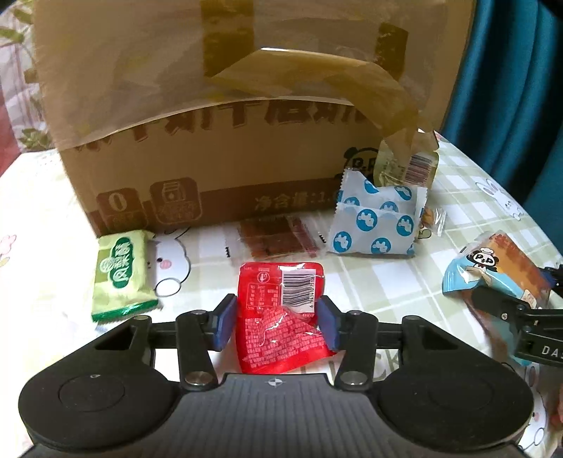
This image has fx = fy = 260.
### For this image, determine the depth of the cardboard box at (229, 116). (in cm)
16.3 centimetres.

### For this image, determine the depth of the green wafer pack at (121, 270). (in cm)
17.7 centimetres.

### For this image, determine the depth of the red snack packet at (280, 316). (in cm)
13.6 centimetres.

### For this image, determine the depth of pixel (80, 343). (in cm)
13.8 centimetres.

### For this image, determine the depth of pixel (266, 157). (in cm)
19.7 centimetres.

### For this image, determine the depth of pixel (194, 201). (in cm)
20.7 centimetres.

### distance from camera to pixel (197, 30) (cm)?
10.2 centimetres.

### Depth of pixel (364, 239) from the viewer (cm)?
20.8 centimetres.

